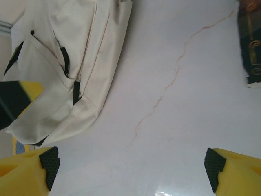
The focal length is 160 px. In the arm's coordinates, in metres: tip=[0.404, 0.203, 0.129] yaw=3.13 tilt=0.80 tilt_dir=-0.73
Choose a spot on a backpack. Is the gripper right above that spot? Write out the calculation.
Backpack: pixel (61, 69)
Spot straight below the gripper: (191, 129)
Offset right in the image ≈ -0.234 m
Offset up in the image ≈ 0.093 m
Image right, in the arm's axes = (cos(yaw), sin(yaw)) = (cos(3.13), sin(3.13)) = (-1.000, 0.012)
Image up, in the arm's axes = (-sin(yaw), cos(yaw)) = (-0.012, -1.000)
Move = offset right × image right + offset up × image up = -0.234 × (-1.000, 0.012) + 0.093 × (-0.012, -1.000) = (0.233, -0.096) m
New position = tip + move = (0.404, 0.203) + (0.233, -0.096) = (0.637, 0.107) m
Length of the move = √(0.233² + (-0.096)²) = 0.252 m
Lined up (within 0.02 m)? 0.252 ≥ 0.02, so no
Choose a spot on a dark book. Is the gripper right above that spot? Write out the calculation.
Dark book: pixel (250, 45)
Spot straight below the gripper: (191, 129)
Offset right in the image ≈ 0.055 m
Offset up in the image ≈ 0.080 m
Image right, in the arm's axes = (cos(yaw), sin(yaw)) = (cos(3.13), sin(3.13)) = (-1.000, 0.012)
Image up, in the arm's axes = (-sin(yaw), cos(yaw)) = (-0.012, -1.000)
Move = offset right × image right + offset up × image up = 0.055 × (-1.000, 0.012) + 0.080 × (-0.012, -1.000) = (-0.056, -0.079) m
New position = tip + move = (0.404, 0.203) + (-0.056, -0.079) = (0.348, 0.124) m
Length of the move = √((-0.056)² + (-0.079)²) = 0.097 m
Lined up (within 0.02 m)? 0.097 ≥ 0.02, so no
